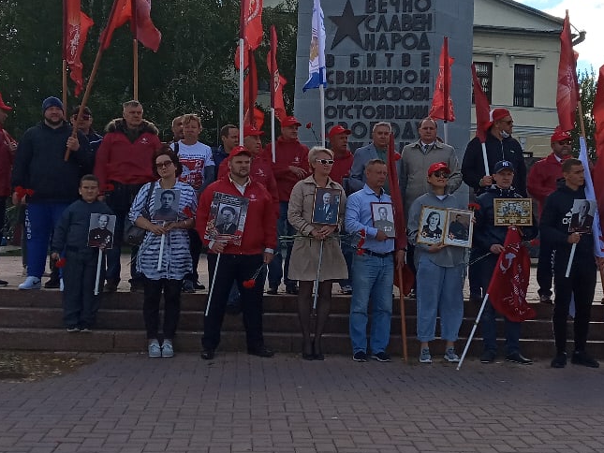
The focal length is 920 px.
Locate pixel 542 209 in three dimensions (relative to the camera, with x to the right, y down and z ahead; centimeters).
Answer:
(252, -18, 952)

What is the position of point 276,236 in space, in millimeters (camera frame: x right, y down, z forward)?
(-248, 93, 9126)

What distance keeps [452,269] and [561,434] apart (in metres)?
3.01

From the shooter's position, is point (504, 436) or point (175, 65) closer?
point (504, 436)

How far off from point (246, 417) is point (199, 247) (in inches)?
157

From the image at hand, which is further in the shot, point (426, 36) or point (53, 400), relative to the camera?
point (426, 36)

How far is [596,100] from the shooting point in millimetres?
9827

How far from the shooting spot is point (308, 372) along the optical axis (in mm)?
8453

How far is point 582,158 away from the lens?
30.4 feet

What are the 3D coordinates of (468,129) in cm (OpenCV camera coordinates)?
(263, -153, 1433)

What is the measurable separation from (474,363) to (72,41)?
6.67 metres

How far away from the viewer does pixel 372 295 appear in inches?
369

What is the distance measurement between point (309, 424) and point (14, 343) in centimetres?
401

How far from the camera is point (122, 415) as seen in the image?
21.6ft

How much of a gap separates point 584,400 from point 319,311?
274 cm

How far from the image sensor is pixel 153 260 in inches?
354

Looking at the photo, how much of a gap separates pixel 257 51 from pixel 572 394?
2895 cm

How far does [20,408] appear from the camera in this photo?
22.1ft

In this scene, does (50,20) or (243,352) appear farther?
(50,20)

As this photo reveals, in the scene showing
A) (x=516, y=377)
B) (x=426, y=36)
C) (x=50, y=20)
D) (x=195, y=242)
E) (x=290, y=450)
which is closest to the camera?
(x=290, y=450)

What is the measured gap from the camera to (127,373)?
8.13m

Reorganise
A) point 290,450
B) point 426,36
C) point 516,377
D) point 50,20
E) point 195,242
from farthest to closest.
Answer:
point 50,20 → point 426,36 → point 195,242 → point 516,377 → point 290,450

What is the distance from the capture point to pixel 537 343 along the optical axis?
977cm
